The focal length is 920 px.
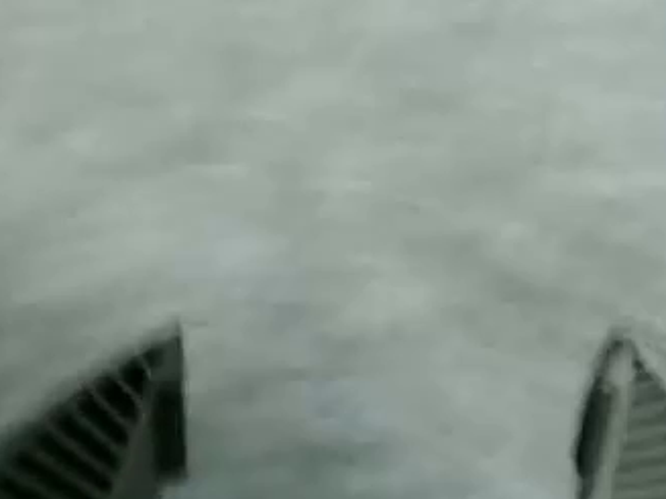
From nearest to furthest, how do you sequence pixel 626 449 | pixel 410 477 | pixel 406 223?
pixel 626 449 < pixel 410 477 < pixel 406 223

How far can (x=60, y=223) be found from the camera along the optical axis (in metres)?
0.215

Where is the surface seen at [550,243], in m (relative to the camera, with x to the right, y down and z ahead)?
(0.047, -0.001, 0.205)

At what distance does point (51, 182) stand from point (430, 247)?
92mm

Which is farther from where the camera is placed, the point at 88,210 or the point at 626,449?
the point at 88,210

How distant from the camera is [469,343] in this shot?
19.8cm

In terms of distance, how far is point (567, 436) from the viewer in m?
0.190

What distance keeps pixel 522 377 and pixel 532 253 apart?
0.027m

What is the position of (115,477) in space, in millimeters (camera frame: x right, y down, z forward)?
(-24, 25, 99)

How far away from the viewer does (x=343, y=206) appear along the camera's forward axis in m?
0.212

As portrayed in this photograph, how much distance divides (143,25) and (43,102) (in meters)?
0.033

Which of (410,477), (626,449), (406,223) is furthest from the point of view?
(406,223)

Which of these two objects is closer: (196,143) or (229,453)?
(229,453)

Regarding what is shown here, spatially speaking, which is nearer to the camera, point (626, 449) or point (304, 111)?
point (626, 449)

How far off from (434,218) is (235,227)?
4.5 cm

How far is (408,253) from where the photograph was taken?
207 mm

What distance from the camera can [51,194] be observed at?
8.57 inches

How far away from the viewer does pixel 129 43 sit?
0.762 feet

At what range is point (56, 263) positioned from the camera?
0.211m

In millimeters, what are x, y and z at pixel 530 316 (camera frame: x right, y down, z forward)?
(41, 14, 200)

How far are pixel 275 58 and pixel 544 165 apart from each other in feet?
0.228

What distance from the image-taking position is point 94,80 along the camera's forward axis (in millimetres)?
229

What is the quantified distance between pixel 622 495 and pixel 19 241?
160 mm
